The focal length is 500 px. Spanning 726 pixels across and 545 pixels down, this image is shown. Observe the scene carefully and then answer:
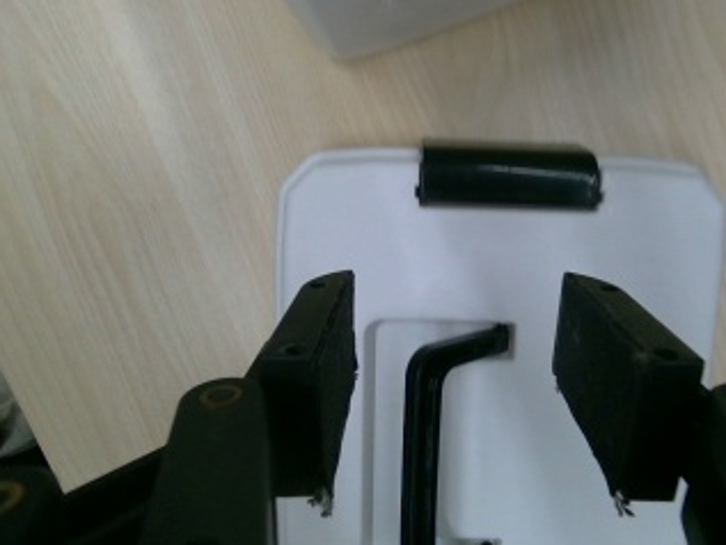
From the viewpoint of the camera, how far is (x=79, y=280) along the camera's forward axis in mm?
228

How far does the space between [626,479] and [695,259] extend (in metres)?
0.178

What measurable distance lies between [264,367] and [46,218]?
19.7cm

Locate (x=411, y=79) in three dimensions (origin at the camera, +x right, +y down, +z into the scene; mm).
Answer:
(20, -80, 205)

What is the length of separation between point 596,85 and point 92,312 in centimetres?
23.9

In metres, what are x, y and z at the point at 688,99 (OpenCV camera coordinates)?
(0.138, -0.073, 0.198)

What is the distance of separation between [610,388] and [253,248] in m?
0.171

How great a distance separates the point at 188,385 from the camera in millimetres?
232

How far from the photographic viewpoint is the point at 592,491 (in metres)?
0.211

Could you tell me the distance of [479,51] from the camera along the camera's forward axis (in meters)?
0.201

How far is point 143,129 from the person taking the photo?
216mm

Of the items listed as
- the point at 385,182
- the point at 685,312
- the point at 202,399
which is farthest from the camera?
the point at 685,312

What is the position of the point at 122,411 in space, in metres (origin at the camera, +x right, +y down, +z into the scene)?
(-0.109, 0.063, 0.237)

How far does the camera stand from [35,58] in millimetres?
214

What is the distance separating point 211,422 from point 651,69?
21.9 centimetres

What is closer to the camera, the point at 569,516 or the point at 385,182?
the point at 385,182

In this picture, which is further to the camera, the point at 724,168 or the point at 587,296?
the point at 724,168

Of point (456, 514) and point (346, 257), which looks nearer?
point (346, 257)

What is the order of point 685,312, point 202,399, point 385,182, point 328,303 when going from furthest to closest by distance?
point 685,312 > point 385,182 > point 328,303 > point 202,399

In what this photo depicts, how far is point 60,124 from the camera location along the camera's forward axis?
218mm

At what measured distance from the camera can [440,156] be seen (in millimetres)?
182

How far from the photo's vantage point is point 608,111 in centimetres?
20.1

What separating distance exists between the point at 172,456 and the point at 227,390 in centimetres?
1.3
